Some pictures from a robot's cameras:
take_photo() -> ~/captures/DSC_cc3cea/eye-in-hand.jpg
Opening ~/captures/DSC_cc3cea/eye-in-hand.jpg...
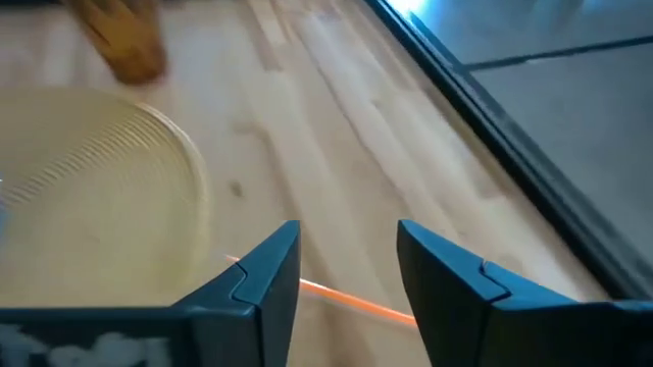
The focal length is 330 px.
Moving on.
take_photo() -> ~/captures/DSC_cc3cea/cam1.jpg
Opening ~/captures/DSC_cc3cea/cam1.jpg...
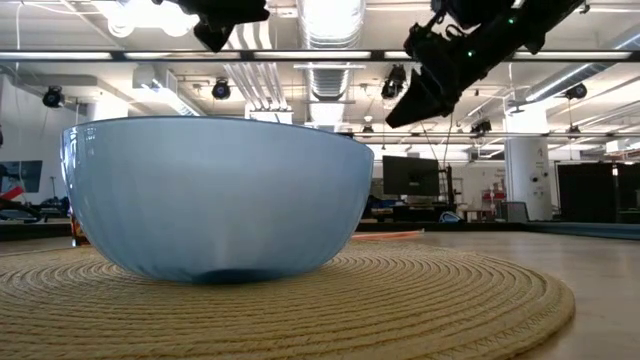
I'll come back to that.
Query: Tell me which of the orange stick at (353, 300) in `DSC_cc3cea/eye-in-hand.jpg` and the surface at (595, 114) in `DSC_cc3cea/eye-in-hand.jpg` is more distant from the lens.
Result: the surface at (595, 114) in `DSC_cc3cea/eye-in-hand.jpg`
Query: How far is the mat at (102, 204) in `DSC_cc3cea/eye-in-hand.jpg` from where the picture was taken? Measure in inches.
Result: 11 in
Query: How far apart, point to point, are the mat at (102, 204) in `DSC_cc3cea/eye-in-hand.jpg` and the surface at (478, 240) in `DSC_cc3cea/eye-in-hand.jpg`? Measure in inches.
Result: 13 in
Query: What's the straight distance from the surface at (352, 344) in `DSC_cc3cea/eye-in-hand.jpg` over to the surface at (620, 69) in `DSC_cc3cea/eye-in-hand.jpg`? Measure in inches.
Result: 106 in
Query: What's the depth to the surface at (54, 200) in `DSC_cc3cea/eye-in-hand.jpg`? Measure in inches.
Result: 11 in
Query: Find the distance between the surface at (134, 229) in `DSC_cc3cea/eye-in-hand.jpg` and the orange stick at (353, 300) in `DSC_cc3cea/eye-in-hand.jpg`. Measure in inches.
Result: 7 in
